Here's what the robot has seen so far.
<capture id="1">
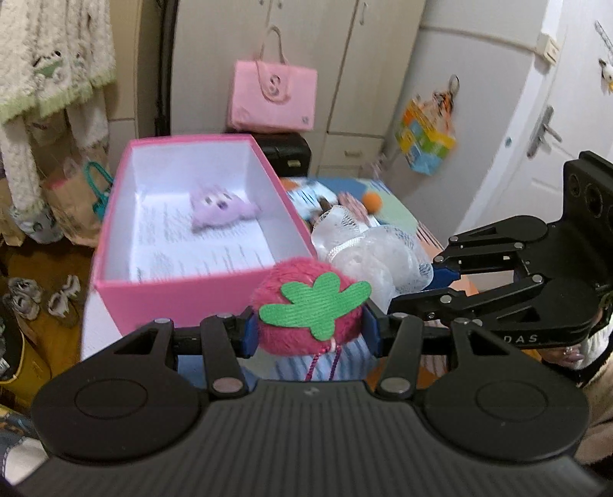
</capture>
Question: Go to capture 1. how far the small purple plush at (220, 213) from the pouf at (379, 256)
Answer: 28.7 cm

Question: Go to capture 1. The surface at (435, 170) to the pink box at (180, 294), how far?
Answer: 111.4 cm

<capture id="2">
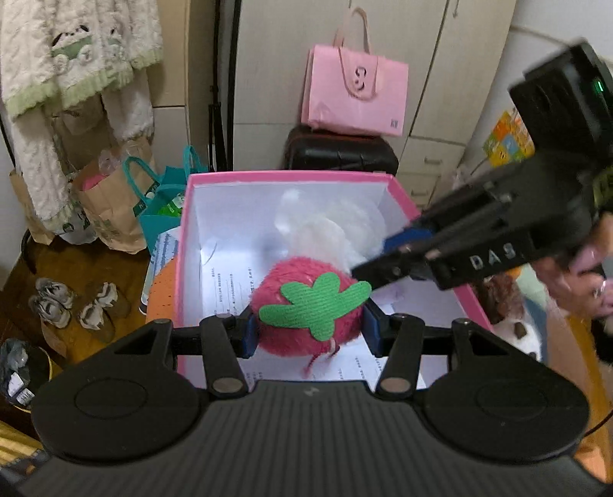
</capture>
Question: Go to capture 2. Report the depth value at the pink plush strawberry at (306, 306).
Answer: 11.9 cm

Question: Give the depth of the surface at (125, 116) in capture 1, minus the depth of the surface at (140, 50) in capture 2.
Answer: 37.9 cm

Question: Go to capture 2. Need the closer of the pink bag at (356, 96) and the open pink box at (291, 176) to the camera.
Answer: The open pink box

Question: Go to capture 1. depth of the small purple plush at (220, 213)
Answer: 39.5 cm

